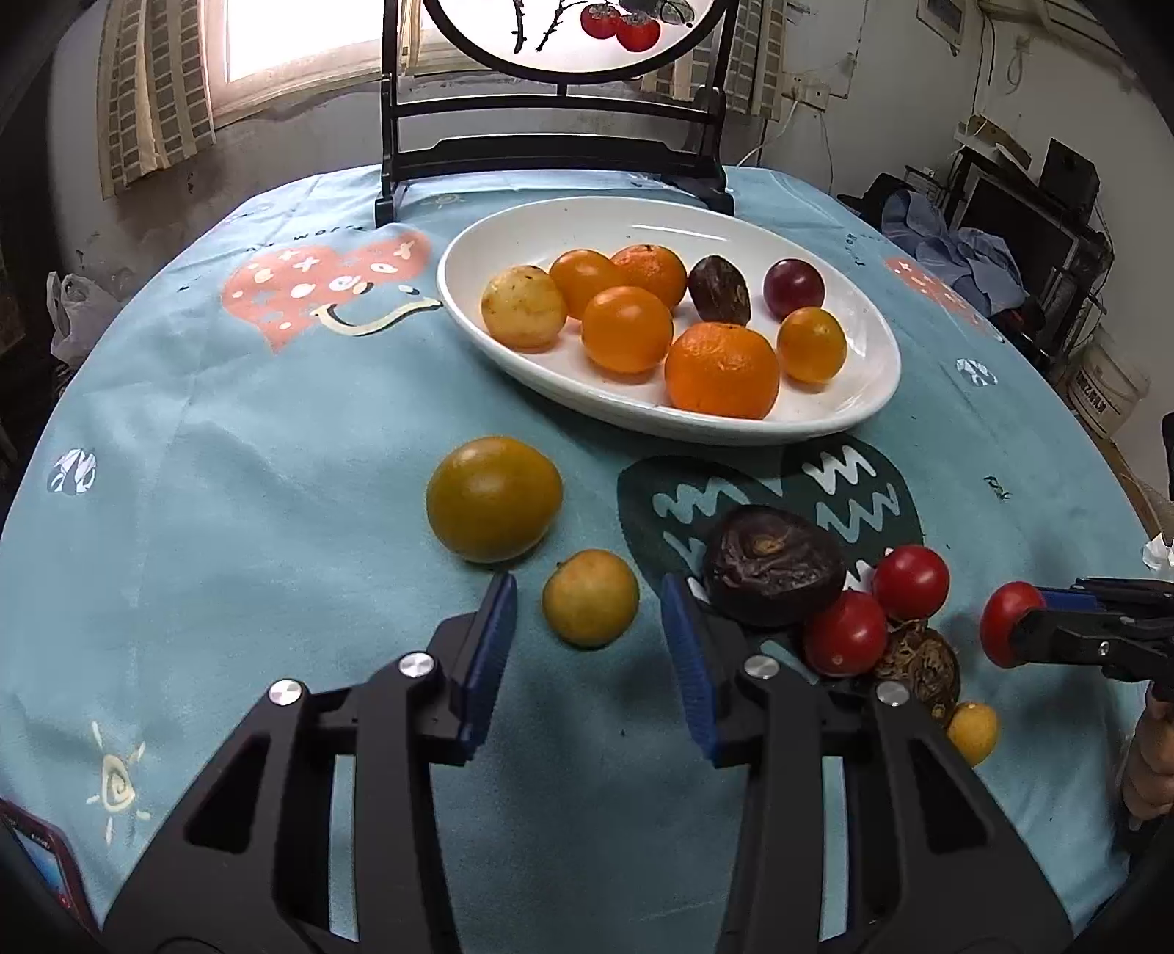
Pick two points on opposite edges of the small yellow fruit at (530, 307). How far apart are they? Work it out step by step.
Physical span ≈ 3.8 cm
Edge pixels: (480, 307), (566, 307)
Apparent span = 566 - 480 = 86 px
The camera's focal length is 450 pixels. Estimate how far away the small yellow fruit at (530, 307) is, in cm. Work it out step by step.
Distance = focal length · physical span / apparent span = 450 · 3.8 / 86 = 19.9 cm
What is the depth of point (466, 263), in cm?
22.2
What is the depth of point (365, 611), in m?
0.122
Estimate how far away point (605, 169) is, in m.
0.410
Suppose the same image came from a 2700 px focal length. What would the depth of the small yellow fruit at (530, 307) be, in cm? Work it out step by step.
Distance = focal length · physical span / apparent span = 2700 · 3.8 / 86 = 119.3 cm
